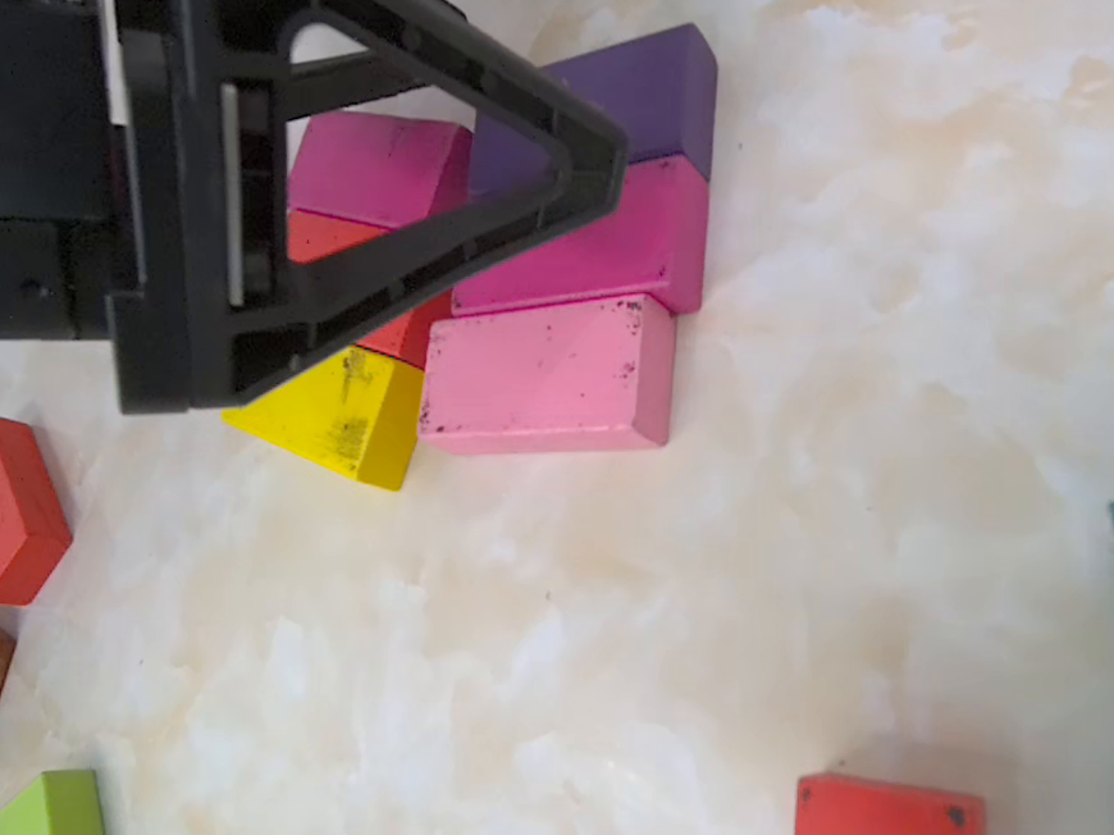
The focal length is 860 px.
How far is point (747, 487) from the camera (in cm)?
17.9
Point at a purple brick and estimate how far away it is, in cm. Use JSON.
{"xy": [649, 82], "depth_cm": 19.0}
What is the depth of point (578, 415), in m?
0.184
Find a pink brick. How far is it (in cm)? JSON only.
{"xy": [538, 381], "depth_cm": 19.1}
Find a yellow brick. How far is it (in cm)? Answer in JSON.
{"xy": [342, 413], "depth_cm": 21.8}
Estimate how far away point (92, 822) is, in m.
0.251
